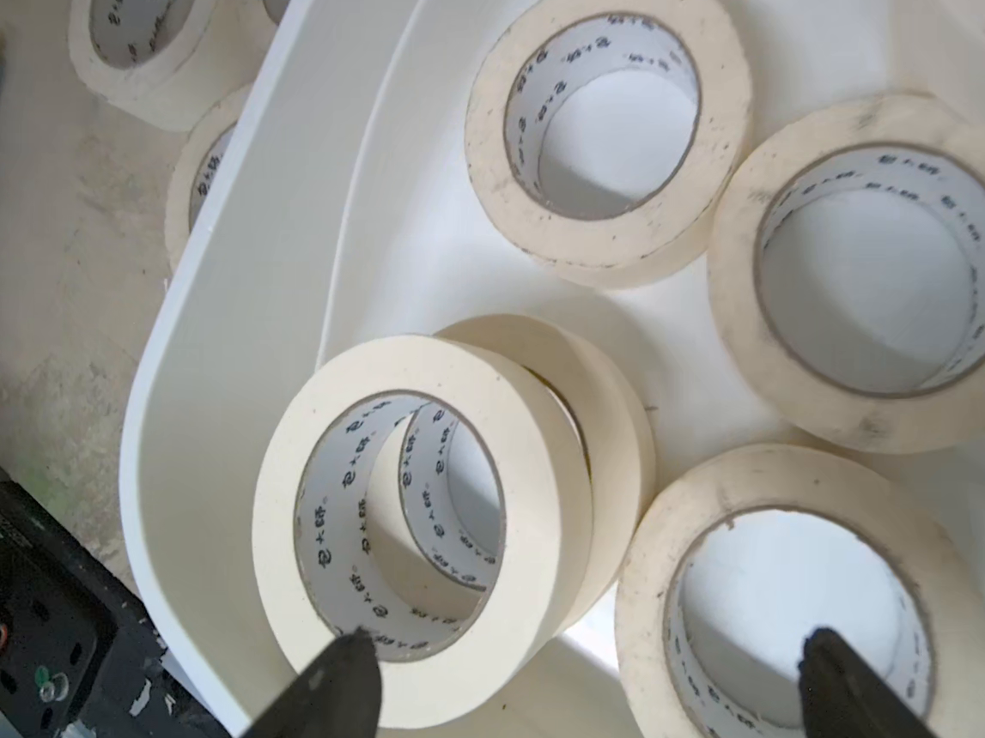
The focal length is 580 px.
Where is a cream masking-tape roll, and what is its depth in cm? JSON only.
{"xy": [890, 146], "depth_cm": 19.5}
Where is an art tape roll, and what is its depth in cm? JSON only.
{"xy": [644, 21], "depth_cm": 22.8}
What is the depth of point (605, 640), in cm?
23.9
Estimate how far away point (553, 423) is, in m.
0.20
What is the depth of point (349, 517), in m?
0.23
